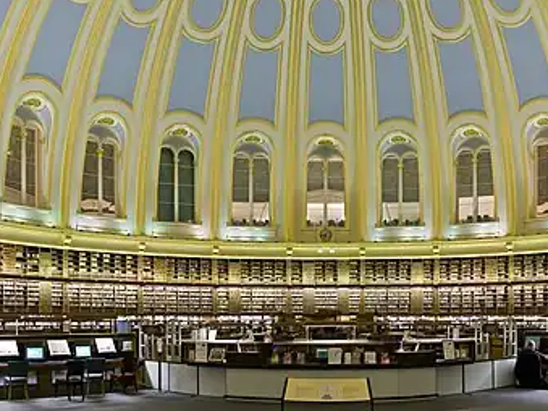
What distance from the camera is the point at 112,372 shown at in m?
16.1

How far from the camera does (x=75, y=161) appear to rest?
30126 mm

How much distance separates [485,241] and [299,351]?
1645 cm

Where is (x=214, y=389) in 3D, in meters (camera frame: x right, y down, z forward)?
(-0.83, 2.56, 15.27)

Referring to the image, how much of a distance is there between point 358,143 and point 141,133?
6.36 m

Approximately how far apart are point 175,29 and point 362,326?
9871 millimetres

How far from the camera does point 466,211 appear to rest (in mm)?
32400

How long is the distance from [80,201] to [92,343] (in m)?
14.7

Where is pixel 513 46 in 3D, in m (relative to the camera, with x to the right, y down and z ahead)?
(6.51, -4.33, 29.22)

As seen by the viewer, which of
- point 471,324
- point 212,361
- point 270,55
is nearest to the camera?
point 212,361

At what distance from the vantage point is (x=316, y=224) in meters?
33.2

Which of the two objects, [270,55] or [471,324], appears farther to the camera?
[270,55]

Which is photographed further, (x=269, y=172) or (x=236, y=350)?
(x=269, y=172)

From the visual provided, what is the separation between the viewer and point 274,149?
107 ft

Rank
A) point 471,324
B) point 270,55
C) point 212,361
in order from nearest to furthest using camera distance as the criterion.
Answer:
point 212,361
point 471,324
point 270,55

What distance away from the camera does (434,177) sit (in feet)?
105

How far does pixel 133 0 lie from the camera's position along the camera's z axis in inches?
1103

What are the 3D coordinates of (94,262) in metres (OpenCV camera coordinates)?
(-5.03, 1.61, 30.82)

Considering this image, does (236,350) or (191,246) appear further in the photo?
(191,246)

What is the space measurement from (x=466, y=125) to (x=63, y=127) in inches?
451

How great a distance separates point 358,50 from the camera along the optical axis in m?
30.8

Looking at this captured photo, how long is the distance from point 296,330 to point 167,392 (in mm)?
8550

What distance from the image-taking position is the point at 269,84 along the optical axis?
31.6 m
